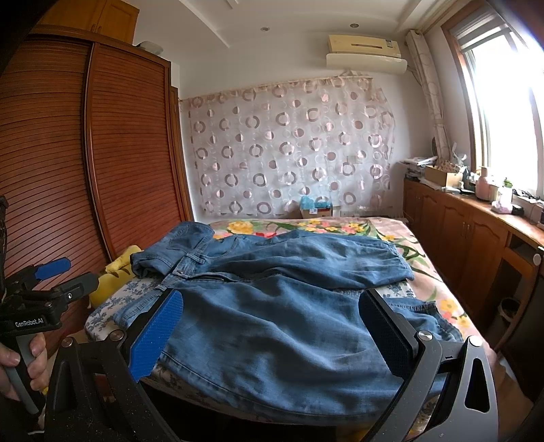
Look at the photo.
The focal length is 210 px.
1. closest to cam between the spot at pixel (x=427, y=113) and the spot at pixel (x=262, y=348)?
spot at pixel (x=262, y=348)
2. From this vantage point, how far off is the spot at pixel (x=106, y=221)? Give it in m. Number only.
0.81
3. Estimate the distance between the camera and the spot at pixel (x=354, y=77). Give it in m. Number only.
1.58
